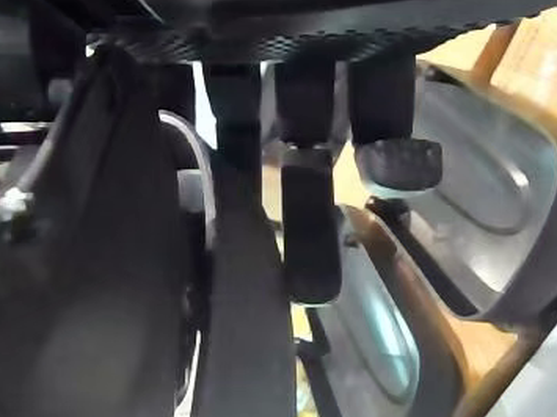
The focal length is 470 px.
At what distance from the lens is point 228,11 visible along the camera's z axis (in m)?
0.05

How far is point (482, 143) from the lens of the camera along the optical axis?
0.33 m

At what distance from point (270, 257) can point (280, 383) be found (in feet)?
0.07

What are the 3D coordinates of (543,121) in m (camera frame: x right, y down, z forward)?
(0.156, -0.053, 0.297)

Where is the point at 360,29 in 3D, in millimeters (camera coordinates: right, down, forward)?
(11, -25, 65)

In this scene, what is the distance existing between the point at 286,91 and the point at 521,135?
0.22 meters

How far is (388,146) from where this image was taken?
0.13m

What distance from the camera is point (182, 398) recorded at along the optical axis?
9.0cm

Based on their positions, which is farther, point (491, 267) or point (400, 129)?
point (491, 267)

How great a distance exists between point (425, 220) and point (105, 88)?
351 millimetres

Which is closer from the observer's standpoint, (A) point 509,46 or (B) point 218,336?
(B) point 218,336

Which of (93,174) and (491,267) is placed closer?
(93,174)

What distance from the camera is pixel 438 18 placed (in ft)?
0.21

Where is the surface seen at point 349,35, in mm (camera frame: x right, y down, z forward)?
(12, -29, 77)

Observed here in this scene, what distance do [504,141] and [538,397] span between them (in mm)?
171

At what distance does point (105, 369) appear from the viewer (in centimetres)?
7.3

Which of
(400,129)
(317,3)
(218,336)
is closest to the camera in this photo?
(317,3)

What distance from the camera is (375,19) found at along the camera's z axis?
61mm

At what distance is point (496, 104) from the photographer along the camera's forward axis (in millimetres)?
320

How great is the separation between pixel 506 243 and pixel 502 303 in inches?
1.47

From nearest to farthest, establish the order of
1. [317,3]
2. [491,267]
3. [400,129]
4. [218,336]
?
[317,3], [218,336], [400,129], [491,267]

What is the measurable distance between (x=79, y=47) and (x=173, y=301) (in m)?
0.04

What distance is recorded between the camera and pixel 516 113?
1.007ft
